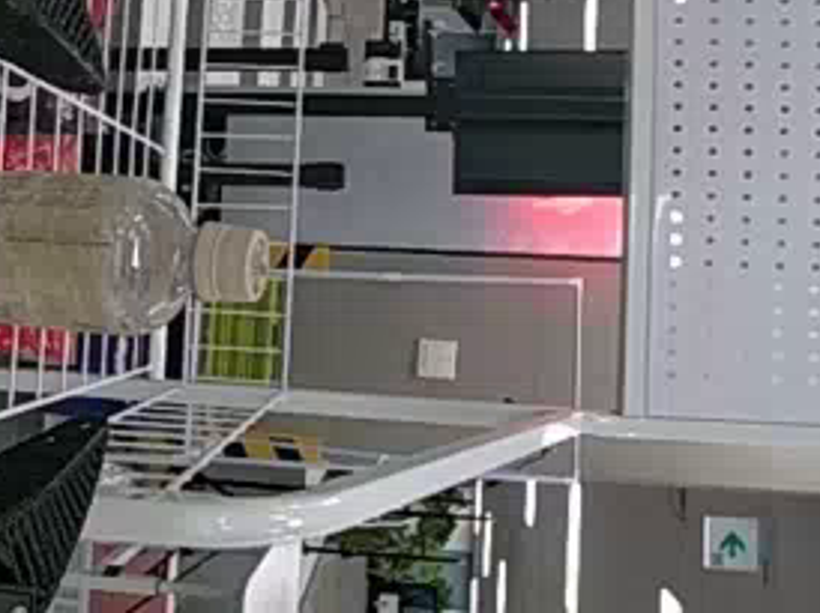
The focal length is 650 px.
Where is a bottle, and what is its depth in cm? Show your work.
Position in the image: (76, 252)
Endpoints: (89, 331), (101, 179)
Span in pixels = √((101 − 89)² + (331 − 179)²) = 152 px
Physical span ≈ 5.9 cm
Distance = focal length × physical span / span in pixels = 650 × 5.9 / 152 = 25.2 cm
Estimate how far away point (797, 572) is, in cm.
248.9
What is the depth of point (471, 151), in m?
1.445
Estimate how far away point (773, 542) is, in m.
2.643
